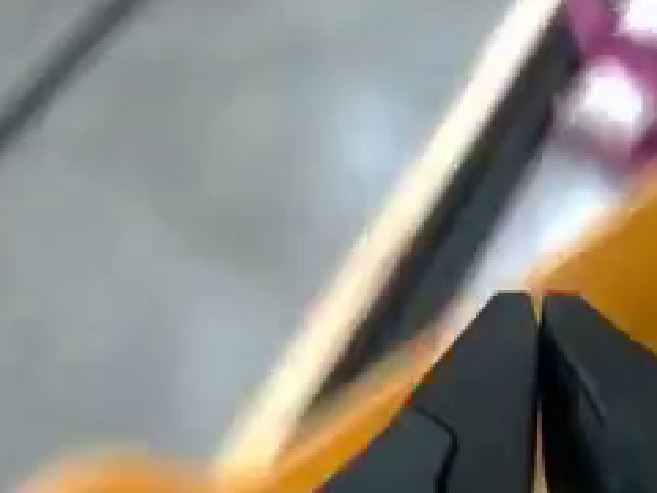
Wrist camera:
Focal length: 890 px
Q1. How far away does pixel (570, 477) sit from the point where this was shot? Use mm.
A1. 84 mm or so.

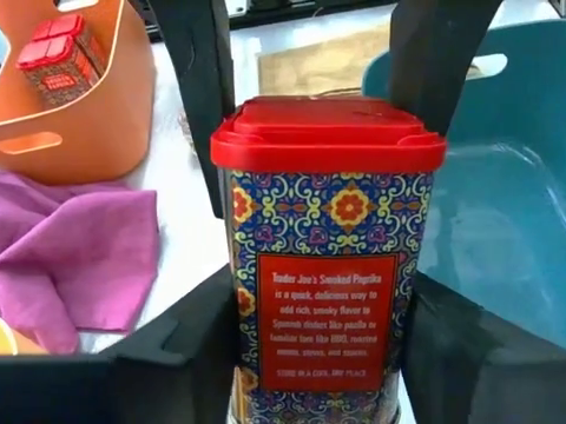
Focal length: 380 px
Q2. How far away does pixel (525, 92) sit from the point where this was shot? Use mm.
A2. 329 mm or so.

